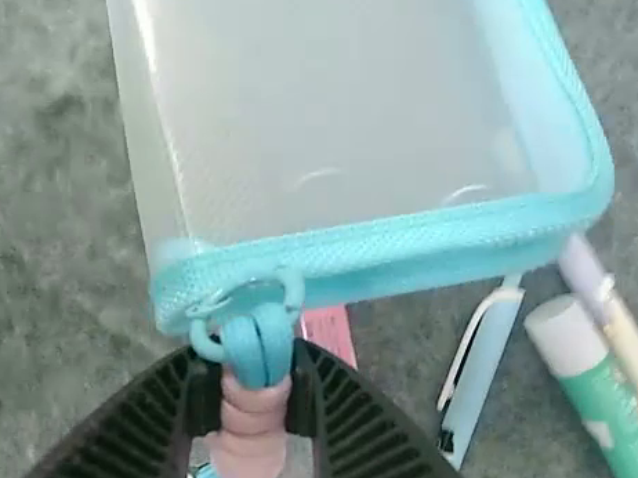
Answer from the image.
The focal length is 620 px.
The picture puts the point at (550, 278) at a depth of 0.234 m.
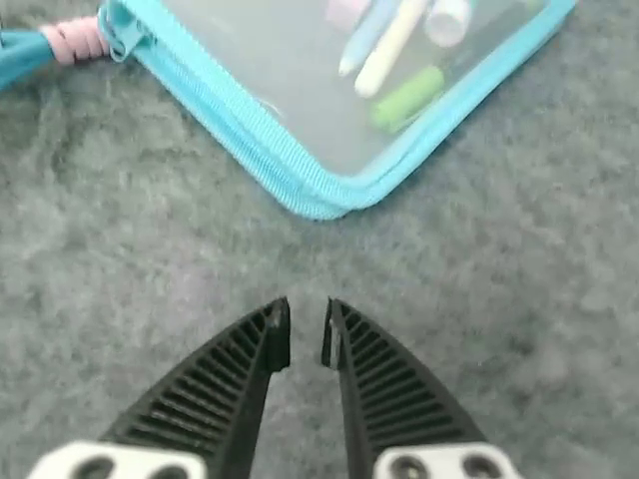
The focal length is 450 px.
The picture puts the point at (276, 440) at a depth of 0.151 m.
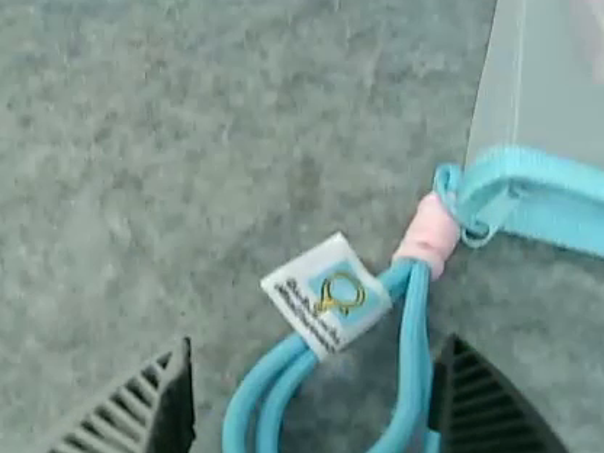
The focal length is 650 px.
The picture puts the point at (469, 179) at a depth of 0.192 m.
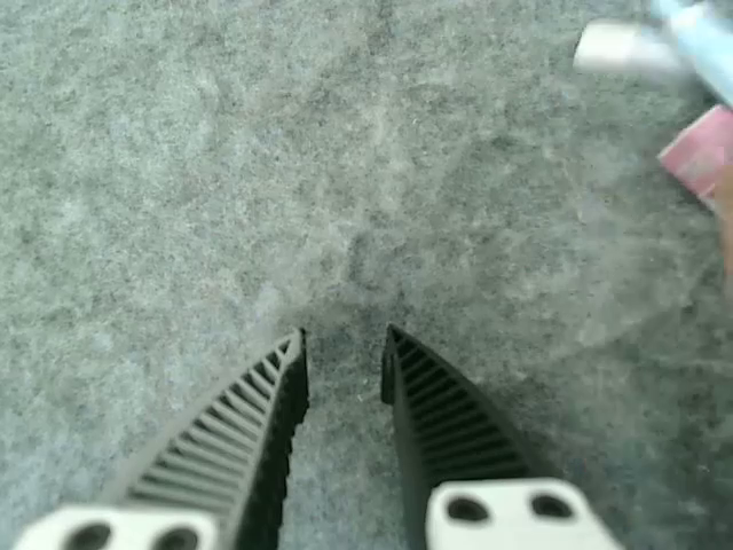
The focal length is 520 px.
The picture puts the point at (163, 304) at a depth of 0.179 m.
